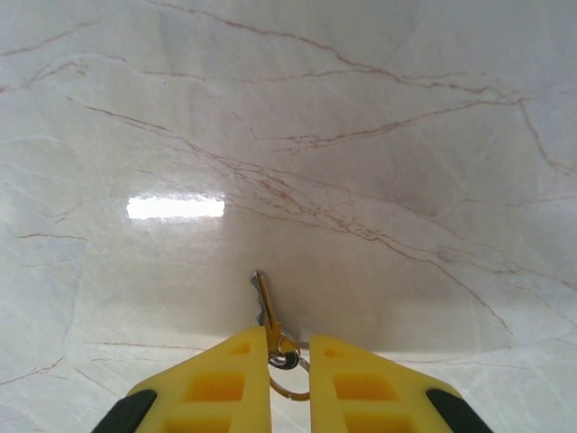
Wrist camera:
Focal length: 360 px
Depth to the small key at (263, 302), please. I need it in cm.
Around 9.0 centimetres.

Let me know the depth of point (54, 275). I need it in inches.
Around 3.8 inches.

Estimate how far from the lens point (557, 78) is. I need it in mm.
Around 61 millimetres.

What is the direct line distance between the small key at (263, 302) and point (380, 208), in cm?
Around 3.8 centimetres.

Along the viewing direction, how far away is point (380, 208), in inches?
Around 3.0 inches.

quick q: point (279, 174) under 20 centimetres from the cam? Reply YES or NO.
YES.

